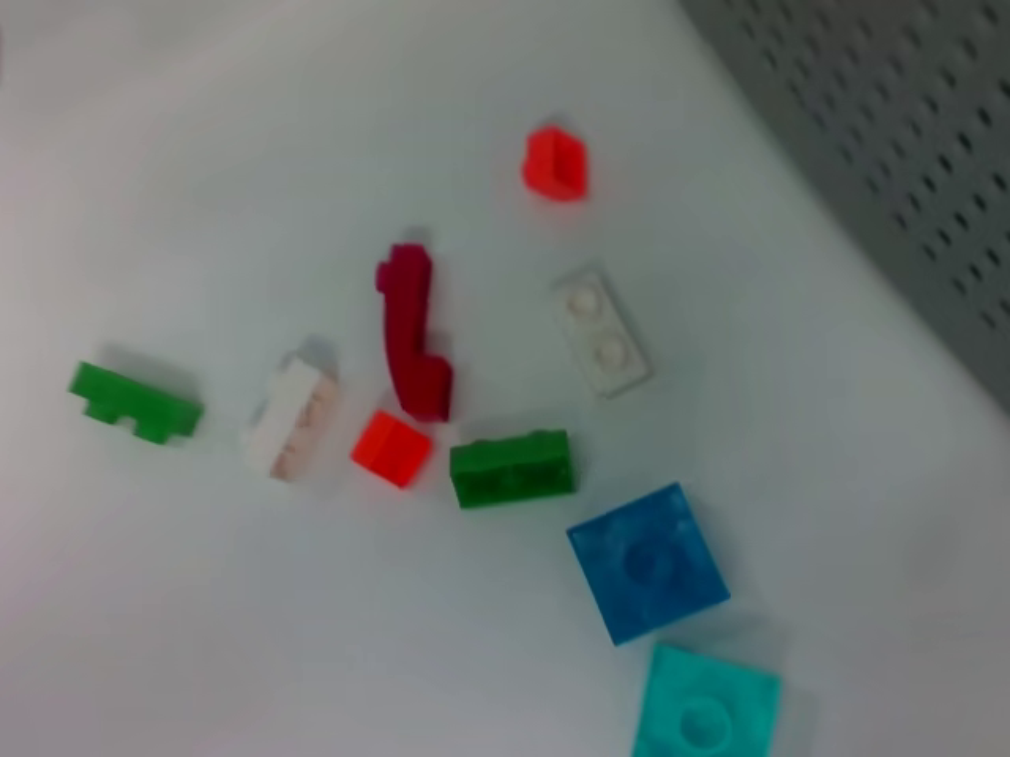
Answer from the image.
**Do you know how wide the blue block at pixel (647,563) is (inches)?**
1.2 in

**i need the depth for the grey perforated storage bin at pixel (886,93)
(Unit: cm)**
19.1 cm

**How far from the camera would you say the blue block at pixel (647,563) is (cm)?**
24.6 cm

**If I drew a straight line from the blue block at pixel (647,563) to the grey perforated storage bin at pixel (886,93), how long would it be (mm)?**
124 mm

